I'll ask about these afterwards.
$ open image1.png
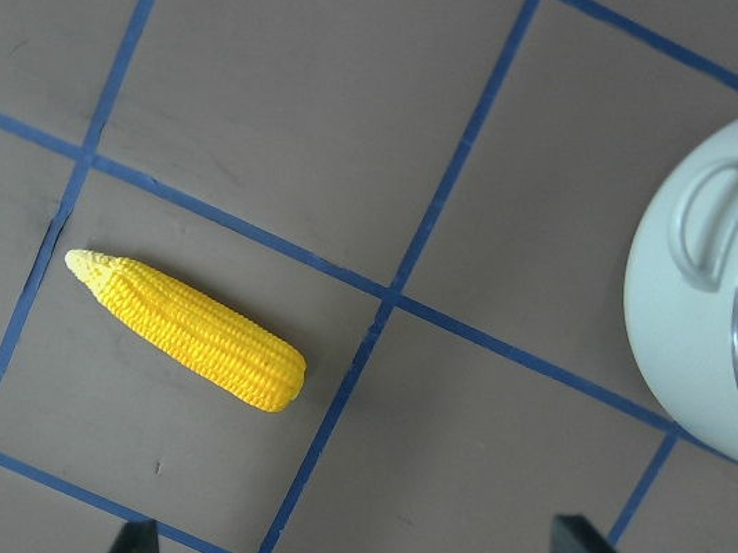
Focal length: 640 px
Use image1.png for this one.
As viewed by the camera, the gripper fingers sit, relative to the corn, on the right.
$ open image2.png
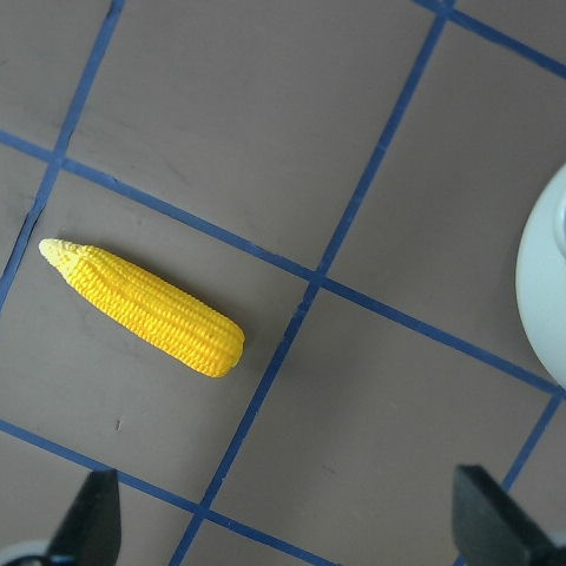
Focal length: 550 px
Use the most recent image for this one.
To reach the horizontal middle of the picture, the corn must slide right.
